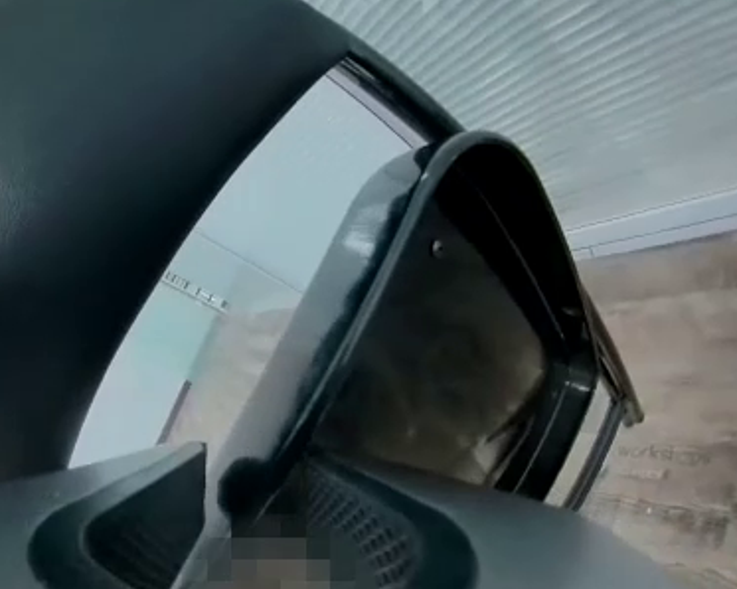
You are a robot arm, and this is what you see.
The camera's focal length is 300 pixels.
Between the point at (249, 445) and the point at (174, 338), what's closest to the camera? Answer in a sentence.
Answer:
In the comparison between the point at (249, 445) and the point at (174, 338), the closer to the camera is the point at (249, 445).
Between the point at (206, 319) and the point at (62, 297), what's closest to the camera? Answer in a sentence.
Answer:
In the comparison between the point at (206, 319) and the point at (62, 297), the closer to the camera is the point at (62, 297).
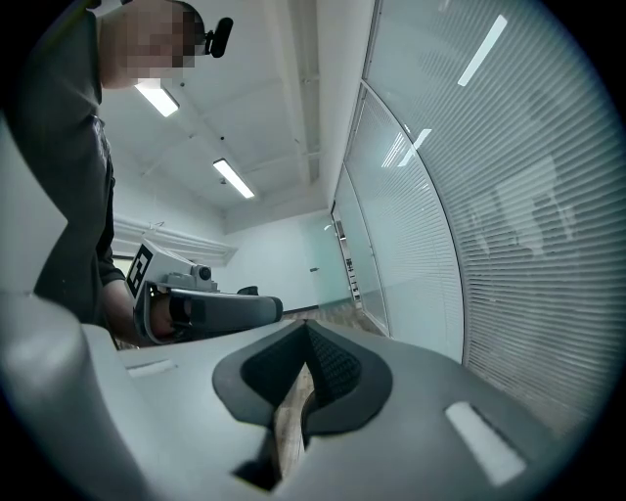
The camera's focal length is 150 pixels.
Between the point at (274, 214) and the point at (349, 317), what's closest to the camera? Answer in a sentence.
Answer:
In the comparison between the point at (274, 214) and the point at (349, 317), the closer to the camera is the point at (349, 317).
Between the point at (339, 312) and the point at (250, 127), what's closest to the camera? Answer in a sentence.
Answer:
In the comparison between the point at (339, 312) and the point at (250, 127), the closer to the camera is the point at (250, 127).
